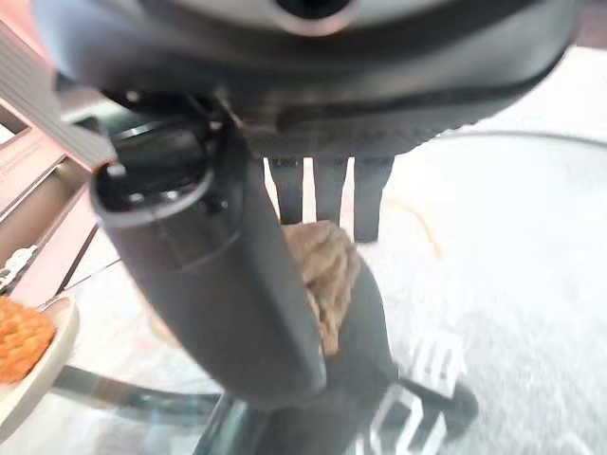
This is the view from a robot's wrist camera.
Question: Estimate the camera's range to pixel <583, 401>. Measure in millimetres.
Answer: 130 mm.

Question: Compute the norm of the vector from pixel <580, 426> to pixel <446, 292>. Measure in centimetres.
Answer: 8.7 cm.

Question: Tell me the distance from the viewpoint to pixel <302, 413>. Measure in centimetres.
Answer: 15.0 cm.

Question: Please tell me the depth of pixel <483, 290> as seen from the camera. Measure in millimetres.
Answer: 184 mm.

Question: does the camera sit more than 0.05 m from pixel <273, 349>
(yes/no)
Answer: Yes.

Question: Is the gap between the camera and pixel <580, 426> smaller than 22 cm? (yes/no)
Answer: Yes.

